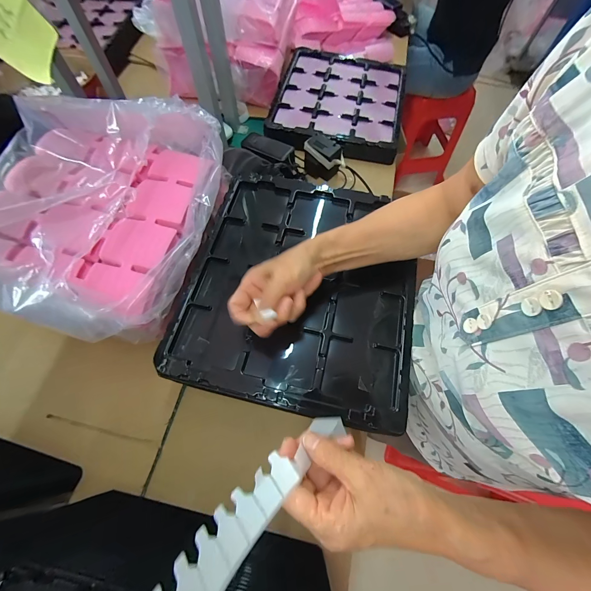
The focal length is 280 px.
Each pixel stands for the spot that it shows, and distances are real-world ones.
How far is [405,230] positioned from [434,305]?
0.12 metres

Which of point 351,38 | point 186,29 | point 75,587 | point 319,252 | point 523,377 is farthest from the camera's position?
point 351,38

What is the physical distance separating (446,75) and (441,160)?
430 millimetres

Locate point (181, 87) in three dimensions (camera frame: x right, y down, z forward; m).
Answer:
(-0.319, -0.582, 0.785)

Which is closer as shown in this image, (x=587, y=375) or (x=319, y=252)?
(x=587, y=375)

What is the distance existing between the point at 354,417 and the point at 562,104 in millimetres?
340

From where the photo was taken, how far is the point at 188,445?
453mm

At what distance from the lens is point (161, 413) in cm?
47.7

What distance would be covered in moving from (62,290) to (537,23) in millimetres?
2653

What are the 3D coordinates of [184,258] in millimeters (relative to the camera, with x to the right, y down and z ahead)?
(-154, -52, 389)

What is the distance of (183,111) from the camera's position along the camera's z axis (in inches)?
16.25

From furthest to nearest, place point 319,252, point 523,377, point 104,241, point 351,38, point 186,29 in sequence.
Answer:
point 351,38 > point 186,29 > point 104,241 > point 319,252 > point 523,377

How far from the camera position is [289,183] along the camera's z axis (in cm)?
50.1

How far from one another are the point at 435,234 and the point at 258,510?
0.35 metres

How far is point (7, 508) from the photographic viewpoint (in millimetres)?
324

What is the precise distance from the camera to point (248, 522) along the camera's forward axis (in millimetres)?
182

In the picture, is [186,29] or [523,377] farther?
[186,29]

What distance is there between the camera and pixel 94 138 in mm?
489

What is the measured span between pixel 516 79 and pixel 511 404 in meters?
2.50

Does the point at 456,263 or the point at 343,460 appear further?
the point at 456,263

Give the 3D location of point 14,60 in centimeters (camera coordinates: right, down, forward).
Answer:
(-25.8, -21.5, 25.8)

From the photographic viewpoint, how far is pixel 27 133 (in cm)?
46.5

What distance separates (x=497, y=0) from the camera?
0.99 metres
